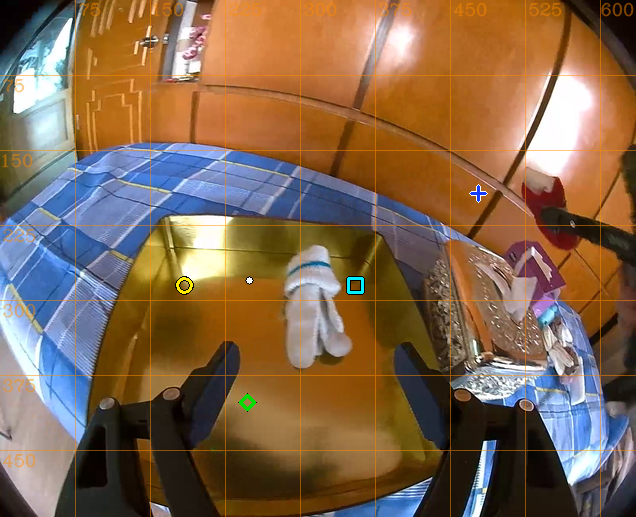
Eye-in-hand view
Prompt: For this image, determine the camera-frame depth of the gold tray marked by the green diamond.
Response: roughly 7.3 inches

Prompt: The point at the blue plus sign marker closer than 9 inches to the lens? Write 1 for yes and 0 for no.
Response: 0

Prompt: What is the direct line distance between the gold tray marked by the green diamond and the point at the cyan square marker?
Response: roughly 7.4 inches

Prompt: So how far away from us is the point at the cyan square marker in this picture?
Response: roughly 11.9 inches

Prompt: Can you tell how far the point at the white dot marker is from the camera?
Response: roughly 10.7 inches

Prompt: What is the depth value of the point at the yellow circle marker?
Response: roughly 9.6 inches

